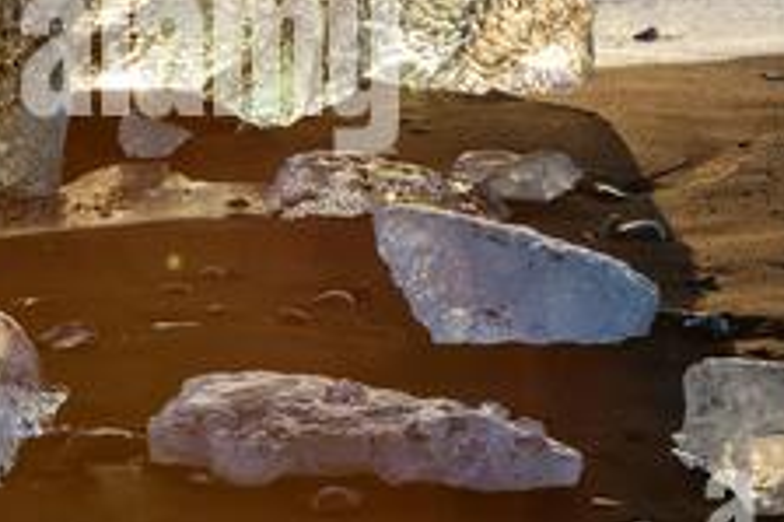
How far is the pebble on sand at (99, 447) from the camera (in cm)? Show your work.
Endpoints: (64, 445), (145, 448)
Physical size ~ 10.6 cm
Size in the image = sqrt((145 - 64)**2 + (448 - 445)**2) = 81 px
Focal length ~ 2080 px
Distance from the camera = focal length * physical size / size in the image = 2080 * 10.6 / 81 = 272.2 cm
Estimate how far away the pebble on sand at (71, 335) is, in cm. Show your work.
Endpoints: (38, 342), (95, 330)
Physical size ~ 8.8 cm
Size in the image = sqrt((95 - 38)**2 + (342 - 330)**2) = 58 px
Distance from the camera = focal length * physical size / size in the image = 2080 * 8.8 / 58 = 315.6 cm
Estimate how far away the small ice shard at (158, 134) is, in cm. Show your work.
Endpoints: (116, 131), (191, 137)
Physical size ~ 16.0 cm
Size in the image = sqrt((191 - 116)**2 + (137 - 131)**2) = 75 px
Distance from the camera = focal length * physical size / size in the image = 2080 * 16.0 / 75 = 443.7 cm
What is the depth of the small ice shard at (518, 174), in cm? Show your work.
Endpoints: (452, 175), (584, 175)
Physical size ~ 25.6 cm
Size in the image = 584 - 452 = 132 px
Distance from the camera = focal length * physical size / size in the image = 2080 * 25.6 / 132 = 403.4 cm
